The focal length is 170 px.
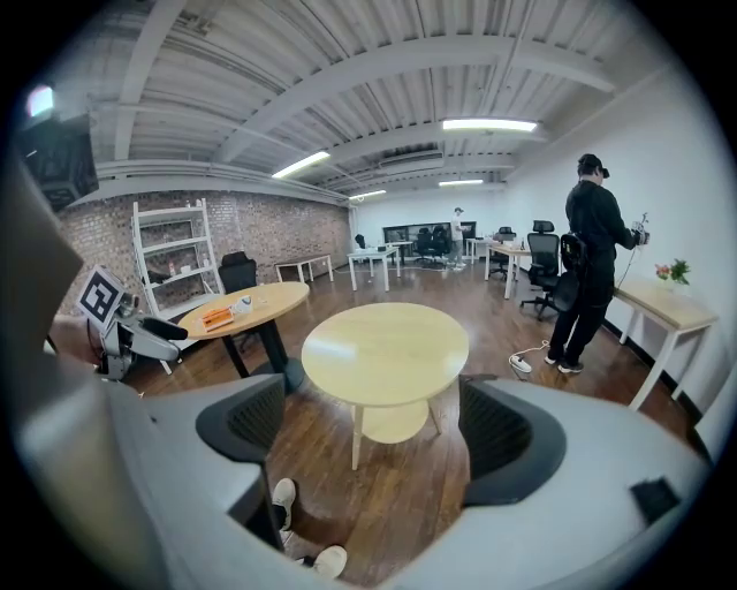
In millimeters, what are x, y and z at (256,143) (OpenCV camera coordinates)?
(-1894, -2455, 2067)

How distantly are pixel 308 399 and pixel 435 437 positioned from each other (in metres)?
0.90

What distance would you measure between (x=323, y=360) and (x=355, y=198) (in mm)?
6549

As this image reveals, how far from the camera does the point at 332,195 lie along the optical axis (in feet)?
16.80

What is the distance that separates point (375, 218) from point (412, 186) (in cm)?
177.1

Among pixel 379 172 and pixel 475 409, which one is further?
pixel 379 172

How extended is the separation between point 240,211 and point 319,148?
2.02 metres

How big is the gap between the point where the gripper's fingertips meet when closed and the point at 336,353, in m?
0.47

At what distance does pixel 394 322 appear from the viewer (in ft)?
2.28

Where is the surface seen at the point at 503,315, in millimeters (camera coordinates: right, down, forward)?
(1728, 320, 1906)

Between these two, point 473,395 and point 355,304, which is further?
point 355,304

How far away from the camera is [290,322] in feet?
7.92

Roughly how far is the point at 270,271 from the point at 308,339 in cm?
364.1

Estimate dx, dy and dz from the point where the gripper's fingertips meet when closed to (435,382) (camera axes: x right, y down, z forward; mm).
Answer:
(170, 172, 277)

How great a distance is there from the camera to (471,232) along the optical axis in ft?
16.98

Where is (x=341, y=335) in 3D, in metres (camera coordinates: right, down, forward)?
(-0.106, 0.171, 0.637)

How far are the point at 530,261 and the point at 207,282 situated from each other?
6642mm

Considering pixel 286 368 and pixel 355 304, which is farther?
pixel 355 304

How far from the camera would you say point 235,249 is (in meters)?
2.81

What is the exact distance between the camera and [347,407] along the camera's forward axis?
3.428 ft

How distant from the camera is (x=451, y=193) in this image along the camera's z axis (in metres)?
4.98

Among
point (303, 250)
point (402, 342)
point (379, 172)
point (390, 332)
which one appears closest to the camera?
point (402, 342)

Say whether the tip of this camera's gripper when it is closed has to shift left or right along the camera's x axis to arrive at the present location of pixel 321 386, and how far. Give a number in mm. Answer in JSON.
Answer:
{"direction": "left", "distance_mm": 115}

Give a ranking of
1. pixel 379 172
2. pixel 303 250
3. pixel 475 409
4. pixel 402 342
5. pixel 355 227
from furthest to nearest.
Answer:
pixel 355 227
pixel 303 250
pixel 379 172
pixel 402 342
pixel 475 409

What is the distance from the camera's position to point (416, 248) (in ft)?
18.59

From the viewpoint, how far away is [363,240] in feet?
20.12

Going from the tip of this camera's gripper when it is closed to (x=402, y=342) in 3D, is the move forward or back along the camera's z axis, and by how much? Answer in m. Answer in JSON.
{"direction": "forward", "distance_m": 0.451}
